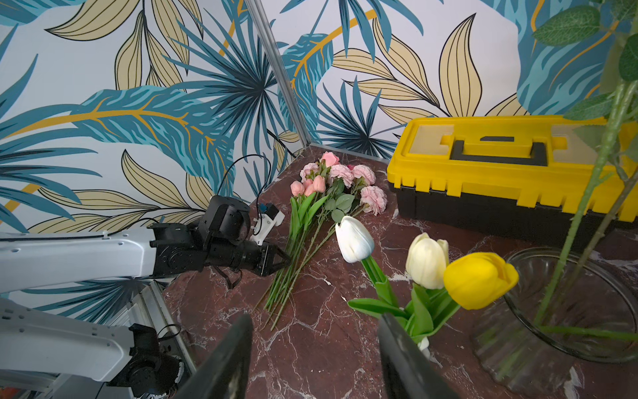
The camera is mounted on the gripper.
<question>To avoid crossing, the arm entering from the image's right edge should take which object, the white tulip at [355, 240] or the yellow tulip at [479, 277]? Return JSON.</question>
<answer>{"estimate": "the yellow tulip"}</answer>
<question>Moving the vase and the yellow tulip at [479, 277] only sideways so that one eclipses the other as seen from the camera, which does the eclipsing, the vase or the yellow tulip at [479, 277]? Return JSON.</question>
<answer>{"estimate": "the yellow tulip"}</answer>
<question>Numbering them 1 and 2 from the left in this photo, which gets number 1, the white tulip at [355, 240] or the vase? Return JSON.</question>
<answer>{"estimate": "the white tulip"}</answer>
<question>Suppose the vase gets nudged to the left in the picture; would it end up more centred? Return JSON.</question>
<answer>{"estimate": "yes"}</answer>
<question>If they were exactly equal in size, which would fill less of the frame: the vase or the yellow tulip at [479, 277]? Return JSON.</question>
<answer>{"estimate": "the vase"}</answer>
